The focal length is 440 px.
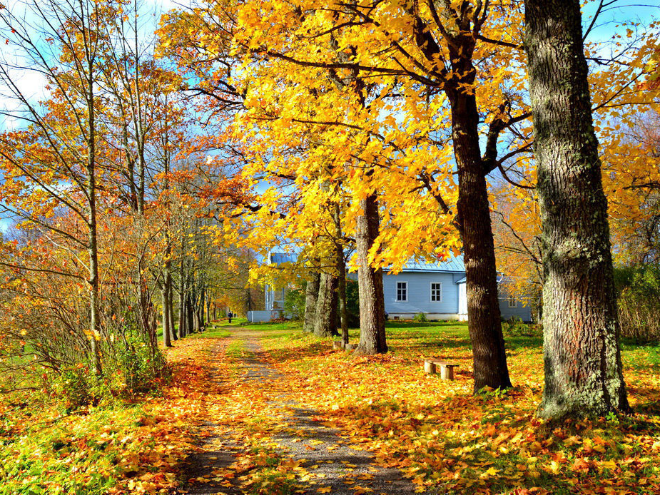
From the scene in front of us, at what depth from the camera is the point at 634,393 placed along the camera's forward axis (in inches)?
230

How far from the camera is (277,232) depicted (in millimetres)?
14096

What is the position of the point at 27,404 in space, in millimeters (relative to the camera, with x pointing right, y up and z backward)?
(-5293, -2741, -7761)

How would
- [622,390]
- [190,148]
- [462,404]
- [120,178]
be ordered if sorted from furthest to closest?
[190,148]
[120,178]
[462,404]
[622,390]

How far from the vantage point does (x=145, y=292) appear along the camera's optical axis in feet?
28.6

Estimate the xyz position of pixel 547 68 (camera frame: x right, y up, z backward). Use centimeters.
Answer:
(242, 199, -490)

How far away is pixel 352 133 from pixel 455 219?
8.49 feet

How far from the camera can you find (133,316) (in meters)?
8.44

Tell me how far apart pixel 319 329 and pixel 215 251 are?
1098 cm

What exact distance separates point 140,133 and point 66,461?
1069 cm

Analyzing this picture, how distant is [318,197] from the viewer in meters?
8.74

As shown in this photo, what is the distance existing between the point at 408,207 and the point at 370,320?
4.93 metres

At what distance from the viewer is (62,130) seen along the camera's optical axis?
8.72 m

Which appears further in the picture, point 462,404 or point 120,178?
point 120,178

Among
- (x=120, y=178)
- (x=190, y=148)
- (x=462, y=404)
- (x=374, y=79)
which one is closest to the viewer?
(x=462, y=404)

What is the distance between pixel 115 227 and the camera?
930cm

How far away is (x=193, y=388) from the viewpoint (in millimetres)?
8977

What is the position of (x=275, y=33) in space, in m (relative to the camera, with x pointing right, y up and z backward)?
(-0.81, 3.17, -6.54)

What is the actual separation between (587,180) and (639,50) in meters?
3.67

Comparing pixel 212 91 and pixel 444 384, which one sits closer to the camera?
pixel 444 384

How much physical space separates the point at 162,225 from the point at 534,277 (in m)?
21.2

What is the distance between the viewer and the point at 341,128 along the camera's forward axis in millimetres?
8491
